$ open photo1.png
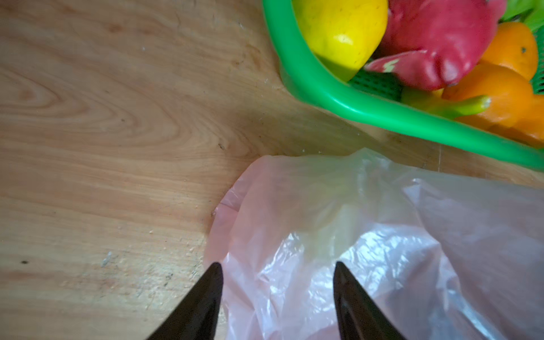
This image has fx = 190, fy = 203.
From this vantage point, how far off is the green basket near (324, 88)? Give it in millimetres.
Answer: 97
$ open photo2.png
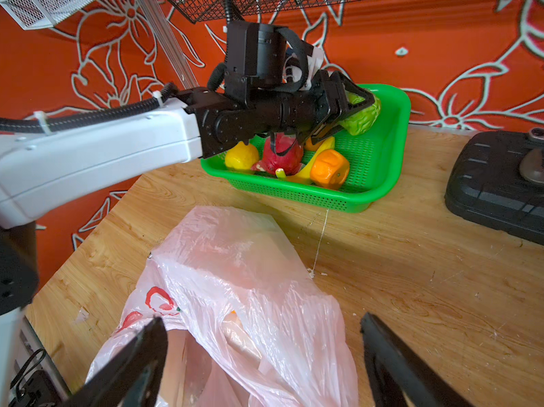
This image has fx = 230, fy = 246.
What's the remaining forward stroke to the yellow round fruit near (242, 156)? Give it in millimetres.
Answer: 410
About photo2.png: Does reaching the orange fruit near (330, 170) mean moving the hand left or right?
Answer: right
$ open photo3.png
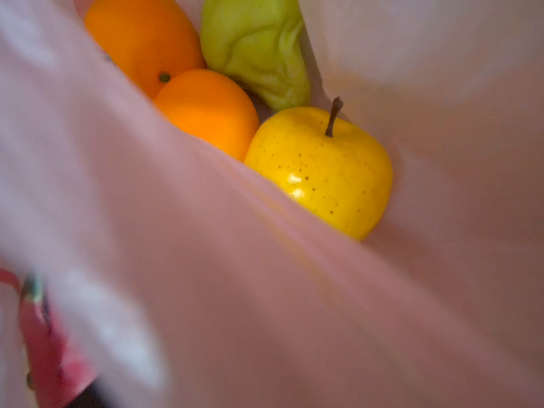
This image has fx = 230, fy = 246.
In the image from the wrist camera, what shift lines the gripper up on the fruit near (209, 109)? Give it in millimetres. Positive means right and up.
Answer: (-21, 72)
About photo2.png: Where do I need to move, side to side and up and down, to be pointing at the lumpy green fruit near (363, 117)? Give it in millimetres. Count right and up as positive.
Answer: (168, 28)
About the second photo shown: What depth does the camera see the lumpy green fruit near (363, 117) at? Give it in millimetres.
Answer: 377
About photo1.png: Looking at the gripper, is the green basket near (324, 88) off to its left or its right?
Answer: right
